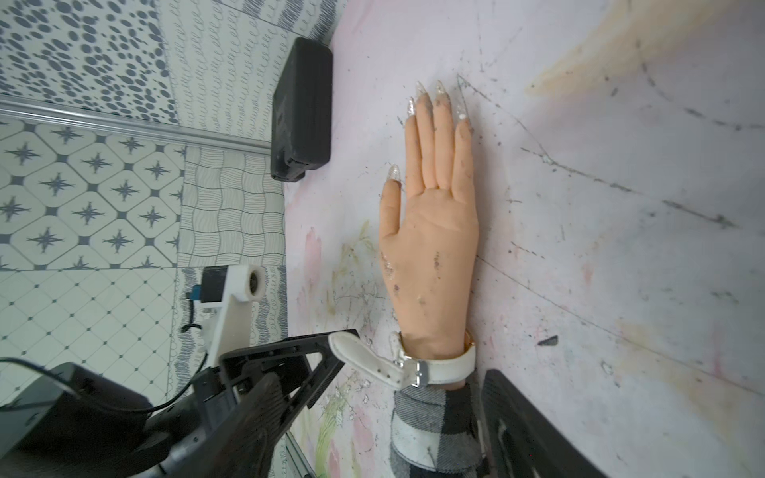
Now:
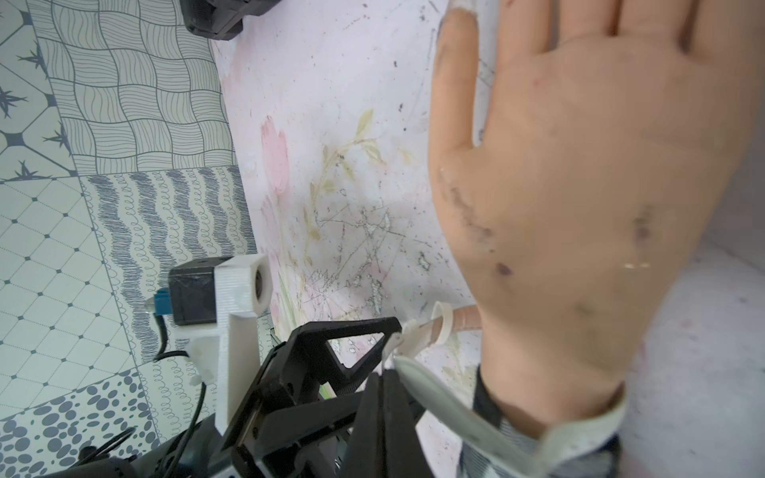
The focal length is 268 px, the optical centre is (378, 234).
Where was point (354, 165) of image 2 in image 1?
[358, 253]
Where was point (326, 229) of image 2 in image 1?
[339, 304]
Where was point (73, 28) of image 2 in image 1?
[204, 177]
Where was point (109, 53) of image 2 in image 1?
[220, 191]
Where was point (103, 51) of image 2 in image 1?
[217, 189]
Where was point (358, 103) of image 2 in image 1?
[362, 216]
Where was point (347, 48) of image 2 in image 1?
[358, 187]
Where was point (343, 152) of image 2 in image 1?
[353, 246]
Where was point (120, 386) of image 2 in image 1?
hidden
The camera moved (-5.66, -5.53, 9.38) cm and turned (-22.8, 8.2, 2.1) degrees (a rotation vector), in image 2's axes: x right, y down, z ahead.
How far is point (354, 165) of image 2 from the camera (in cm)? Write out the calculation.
In image 1: (358, 253)
Lens distortion: small
Corrected for the turn = (358, 253) rotated by (22.8, -8.2, -2.1) degrees = (315, 144)
Shift in x = 315 - 354 = -39 px
Pixels from centre = 315 - 378 = -63 px
Depth = (focal length * move right - pixels from centre * move ahead) / shift = (268 * (-5.66) - (-63) * 9.38) / (-39) = (-1516.88 - (-590.94)) / (-39) = -925.94 / (-39) = 23.7 cm
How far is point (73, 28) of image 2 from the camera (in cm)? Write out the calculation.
In image 1: (204, 177)
Lens distortion: small, but non-square pixels can throw off triangulation
Depth by eye ≈ 46.0 cm
